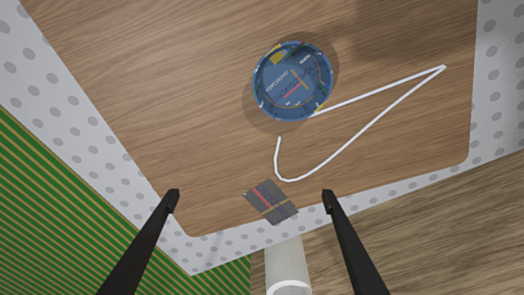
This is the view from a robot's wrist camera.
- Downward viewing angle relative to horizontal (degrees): 60
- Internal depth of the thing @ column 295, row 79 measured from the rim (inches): 0.9
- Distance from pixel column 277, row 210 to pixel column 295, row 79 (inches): 8.5
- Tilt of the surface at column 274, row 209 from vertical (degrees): 90
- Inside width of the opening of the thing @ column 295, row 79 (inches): 3.4
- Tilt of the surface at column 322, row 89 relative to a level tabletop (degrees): 70
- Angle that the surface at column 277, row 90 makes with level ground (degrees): 0
